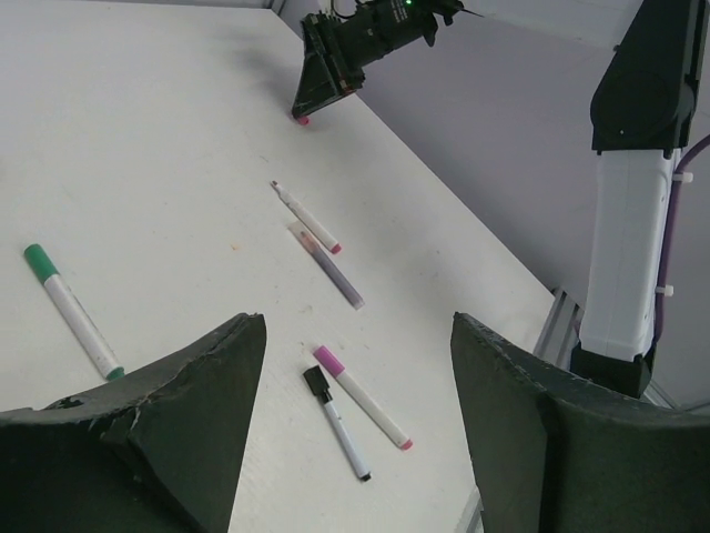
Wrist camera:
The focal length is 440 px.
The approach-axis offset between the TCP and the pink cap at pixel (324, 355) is 0.115 m.
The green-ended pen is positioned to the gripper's left.
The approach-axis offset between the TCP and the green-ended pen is 0.101 m.
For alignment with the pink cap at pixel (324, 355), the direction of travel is left.
